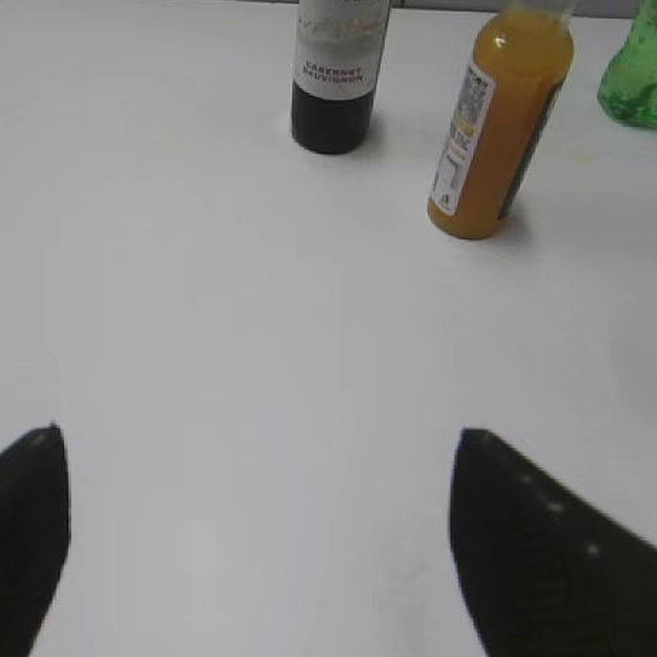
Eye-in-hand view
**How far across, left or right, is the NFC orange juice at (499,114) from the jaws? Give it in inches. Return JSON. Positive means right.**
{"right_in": 6}

